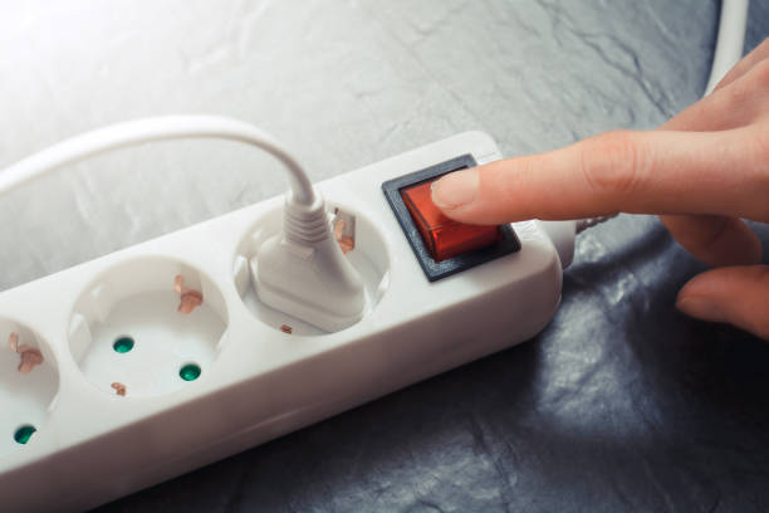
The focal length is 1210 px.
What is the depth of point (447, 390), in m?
0.32
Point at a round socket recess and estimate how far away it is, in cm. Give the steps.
Position in the image: (147, 327)
Edges: (73, 356), (223, 298)
Apparent size = √((223 - 73)² + (356 - 298)²) = 161 px
Physical size ≈ 4.1 cm
Depth = focal length × physical size / apparent size = 1210 × 4.1 / 161 = 30.8 cm
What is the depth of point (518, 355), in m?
0.33
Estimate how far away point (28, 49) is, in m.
0.38
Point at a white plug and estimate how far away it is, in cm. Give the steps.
Position in the image: (308, 270)
Edges: (285, 201), (338, 330)
Apparent size = √((338 - 285)² + (330 - 201)²) = 139 px
Physical size ≈ 3.4 cm
Depth = focal length × physical size / apparent size = 1210 × 3.4 / 139 = 29.6 cm
